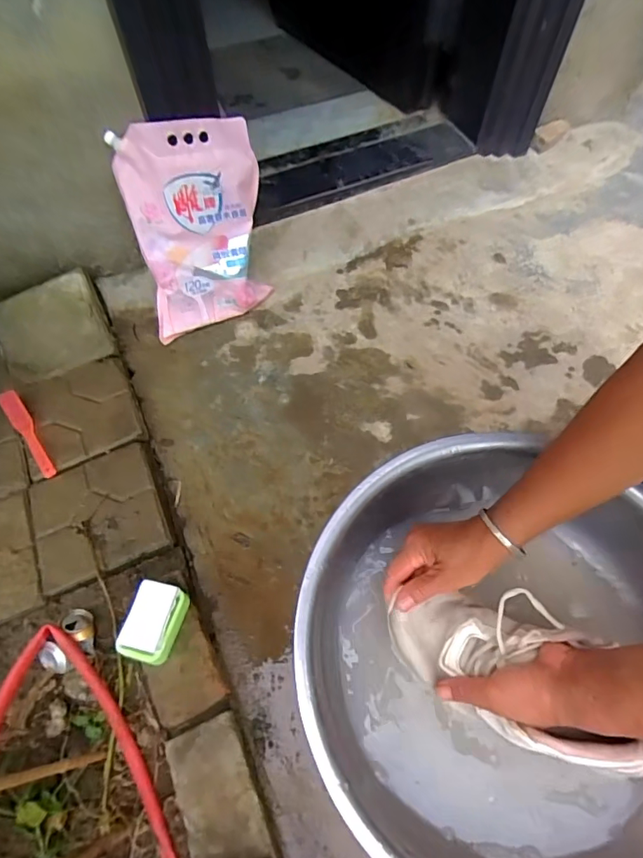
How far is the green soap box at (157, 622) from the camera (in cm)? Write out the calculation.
Opposite edges: (170, 584), (137, 661)
True span ≈ 14.0 cm
Span in pixels = √((170 - 137)² + (661 - 584)²) = 84 px
Focal length ≈ 470 px
Distance = focal length × true span / span in pixels = 470 × 14.0 / 84 = 78.3 cm
